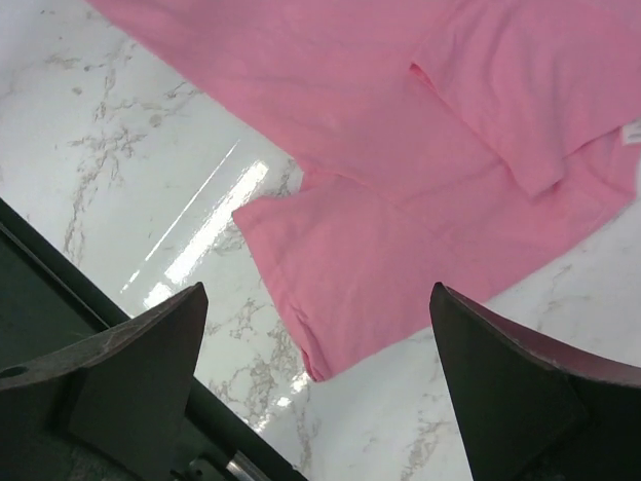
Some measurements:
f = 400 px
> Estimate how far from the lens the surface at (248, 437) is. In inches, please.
15 inches
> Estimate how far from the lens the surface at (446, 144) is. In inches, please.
15 inches
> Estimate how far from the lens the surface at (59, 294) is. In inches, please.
16 inches
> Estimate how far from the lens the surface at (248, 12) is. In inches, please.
15 inches
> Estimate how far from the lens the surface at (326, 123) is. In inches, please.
15 inches
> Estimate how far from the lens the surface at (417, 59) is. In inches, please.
15 inches
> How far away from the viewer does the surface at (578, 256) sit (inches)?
14 inches
